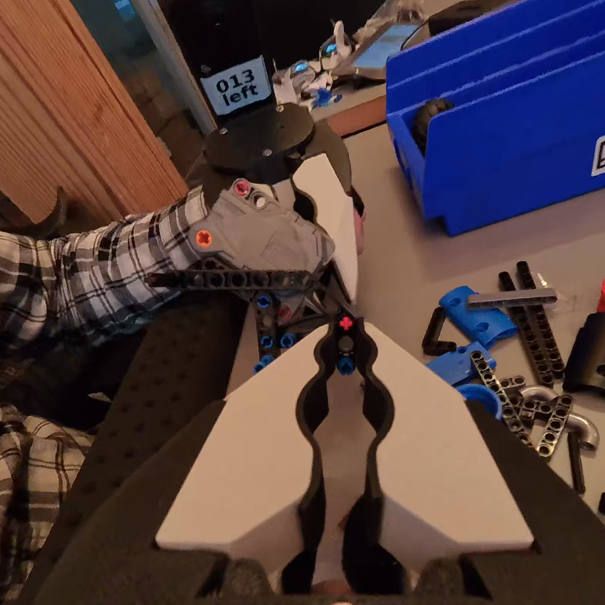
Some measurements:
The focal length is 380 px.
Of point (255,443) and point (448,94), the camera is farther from point (448,94).
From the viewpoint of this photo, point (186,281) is 14.9 centimetres away.
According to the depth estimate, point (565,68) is 24.9 centimetres from the camera.
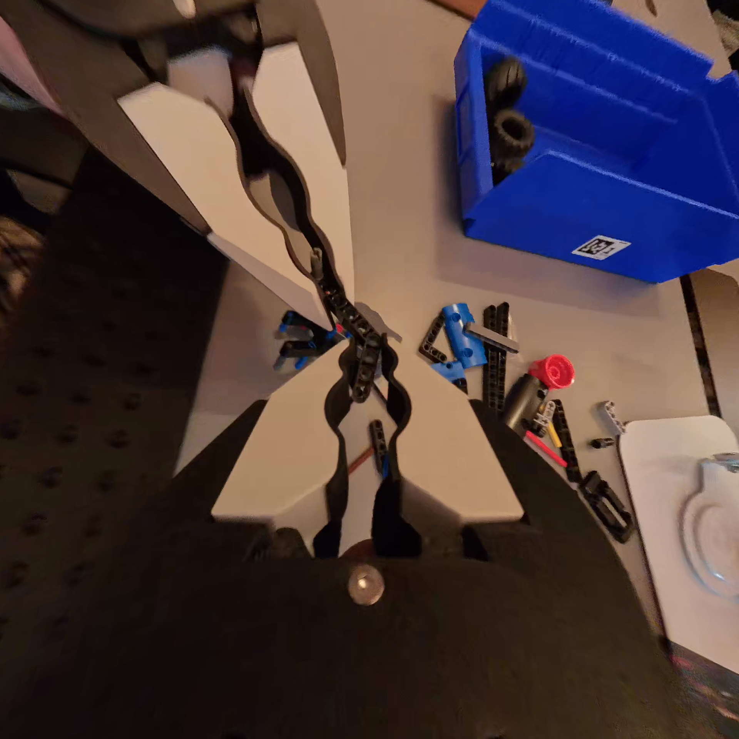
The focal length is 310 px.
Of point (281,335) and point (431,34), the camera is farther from point (431,34).
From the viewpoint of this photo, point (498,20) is 29.2 centimetres away.
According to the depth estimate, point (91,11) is 8.3 centimetres from the camera.
